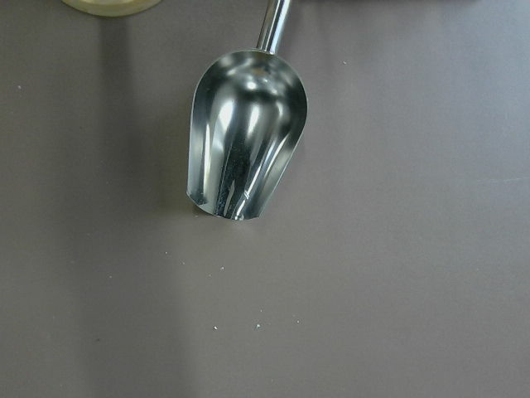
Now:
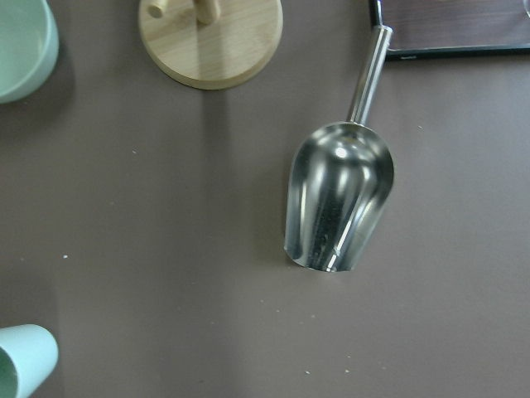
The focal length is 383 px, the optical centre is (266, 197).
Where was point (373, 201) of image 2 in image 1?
[286, 139]
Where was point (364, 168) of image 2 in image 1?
[277, 104]
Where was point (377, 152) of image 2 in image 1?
[290, 85]
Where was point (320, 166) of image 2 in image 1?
[229, 101]
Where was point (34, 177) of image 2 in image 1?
out of view
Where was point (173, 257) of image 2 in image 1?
[67, 204]
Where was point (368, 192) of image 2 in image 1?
[281, 130]
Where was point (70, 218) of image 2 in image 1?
out of view
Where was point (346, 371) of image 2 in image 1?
[258, 325]
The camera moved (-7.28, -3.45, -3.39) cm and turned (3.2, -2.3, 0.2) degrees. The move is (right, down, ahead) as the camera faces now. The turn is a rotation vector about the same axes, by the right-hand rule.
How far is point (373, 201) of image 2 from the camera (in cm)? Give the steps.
In image 1: (286, 139)
Lens distortion: small
With the camera's turn undone = (286, 139) rotated by (-3.2, 2.3, -0.2) degrees = (301, 160)
Shift in x = 301 − 373 = -72 px
Pixels from centre = 301 − 266 = 35 px
Depth = (focal length × move right − pixels from centre × move ahead) / shift = (383 × (-7.28) − 35 × (-3.39)) / (-72) = (-2788.24 − (-118.65)) / (-72) = -2669.59 / (-72) = 37.1 cm
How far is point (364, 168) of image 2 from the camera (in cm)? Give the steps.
In image 1: (277, 104)
Lens distortion: small
With the camera's turn undone = (277, 104) rotated by (-3.2, 2.3, -0.2) degrees = (292, 126)
Shift in x = 292 − 364 = -72 px
Pixels from centre = 292 − 266 = 26 px
Depth = (focal length × move right − pixels from centre × move ahead) / shift = (383 × (-7.28) − 26 × (-3.39)) / (-72) = (-2788.24 − (-88.14)) / (-72) = -2700.1 / (-72) = 37.5 cm
